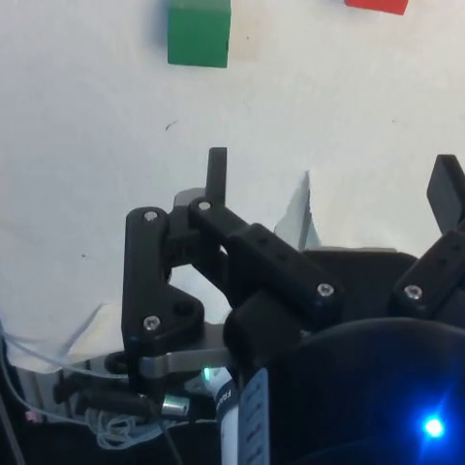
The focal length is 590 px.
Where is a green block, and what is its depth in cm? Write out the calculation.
Position in the image: (200, 23)
Opposite edges: (167, 30), (228, 34)
Size in pixels = √((228 − 167)² + (34 − 30)²) = 61 px
Physical size ≈ 4.9 cm
Distance from the camera = focal length × physical size ÷ size in pixels = 590 × 4.9 ÷ 61 = 47.4 cm
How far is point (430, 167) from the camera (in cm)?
64.3
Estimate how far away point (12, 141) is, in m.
0.59
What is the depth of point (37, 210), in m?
0.66
